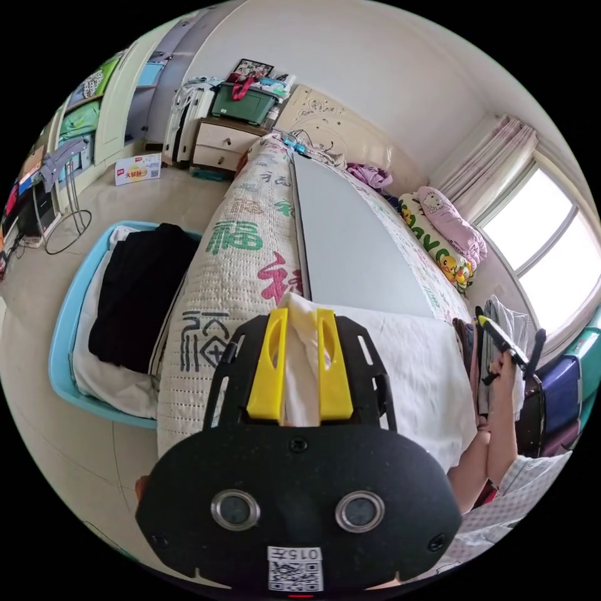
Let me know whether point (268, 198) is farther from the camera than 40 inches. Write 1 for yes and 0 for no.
0

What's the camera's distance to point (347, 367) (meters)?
Close to 0.078 meters.

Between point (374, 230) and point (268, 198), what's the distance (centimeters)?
Approximately 40.9 centimeters.

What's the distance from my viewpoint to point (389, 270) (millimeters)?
443 millimeters from the camera.

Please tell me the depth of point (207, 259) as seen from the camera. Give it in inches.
The camera is 9.3 inches from point (207, 259).

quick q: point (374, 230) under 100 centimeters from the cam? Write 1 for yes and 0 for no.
1

